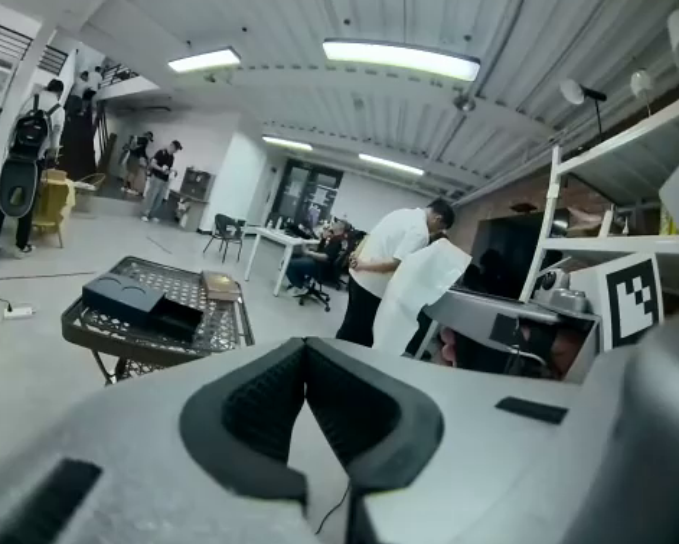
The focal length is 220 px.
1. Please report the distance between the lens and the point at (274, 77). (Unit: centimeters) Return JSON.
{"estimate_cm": 208}
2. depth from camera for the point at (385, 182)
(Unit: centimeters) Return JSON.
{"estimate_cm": 484}
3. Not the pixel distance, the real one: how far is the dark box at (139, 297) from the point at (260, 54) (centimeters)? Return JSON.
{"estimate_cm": 304}
